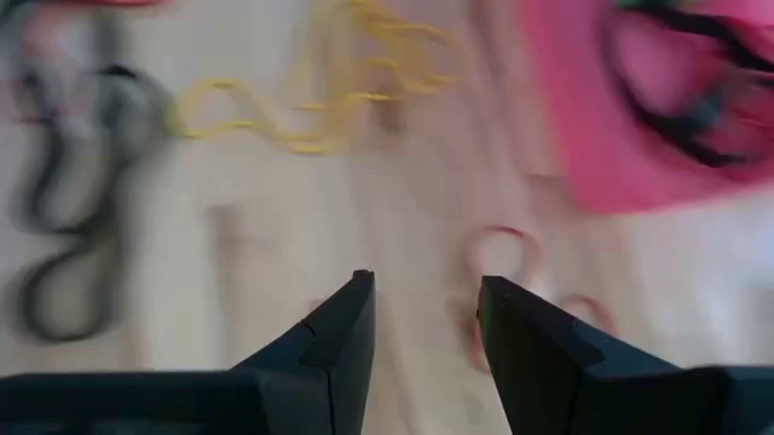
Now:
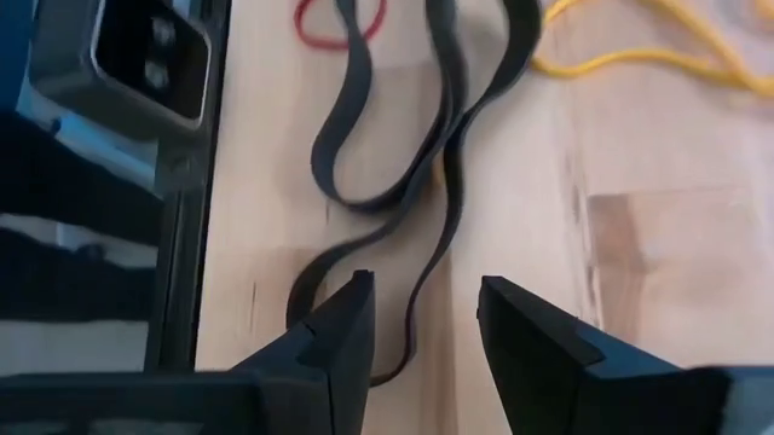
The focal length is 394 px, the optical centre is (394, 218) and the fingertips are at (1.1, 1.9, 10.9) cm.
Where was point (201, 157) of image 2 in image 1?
out of view
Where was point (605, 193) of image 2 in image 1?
[215, 205]
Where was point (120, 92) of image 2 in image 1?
out of view
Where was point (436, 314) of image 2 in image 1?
[122, 296]
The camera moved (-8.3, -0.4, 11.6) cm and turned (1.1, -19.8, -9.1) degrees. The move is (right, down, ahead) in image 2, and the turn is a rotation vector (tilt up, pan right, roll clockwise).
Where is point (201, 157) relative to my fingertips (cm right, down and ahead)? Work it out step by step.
Match in image 1: out of view, so can't triangulate
Depth by eye ≈ 15.5 cm
Right of the camera = (x - centre x) × depth / focal length = (201 - 394) × 15.5 / 394 = -7.6 cm
Down from the camera = (y - centre y) × depth / focal length = (157 - 218) × 15.5 / 394 = -2.4 cm
Offset = (right, down, depth) - fingertips = (-7.6, -2.4, 15.5) - (1.1, 1.9, 10.9) = (-8.7, -4.3, 4.6) cm
Between the fingers? no
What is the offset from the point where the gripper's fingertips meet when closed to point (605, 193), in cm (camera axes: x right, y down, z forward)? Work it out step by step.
Match in image 1: (215, 205)
Lens distortion: small
Corrected for the turn = (215, 205) rotated by (-1.1, 19.8, 9.1) degrees = (365, 198)
Shift in x = 365 - 605 = -240 px
Pixels from centre = 365 - 394 = -29 px
Depth = (focal length × move right - pixels from centre × move ahead) / shift = (394 × (-8.3) - (-29) × 11.6) / (-240) = (-3270.2 - (-336.4)) / (-240) = -2933.8 / (-240) = 12.2 cm
Right of the camera = (x - centre x) × depth / focal length = (605 - 394) × 12.2 / 394 = 6.5 cm
Down from the camera = (y - centre y) × depth / focal length = (193 - 218) × 12.2 / 394 = -0.8 cm
Offset = (right, down, depth) - fingertips = (6.5, -0.8, 12.2) - (1.1, 1.9, 10.9) = (5.4, -2.7, 1.3) cm
Between the fingers? no
